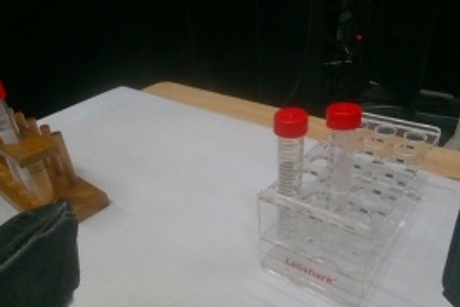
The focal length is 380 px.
The red cap near <290, 118> less wide than 0.0081 meters? Answer yes or no.

No

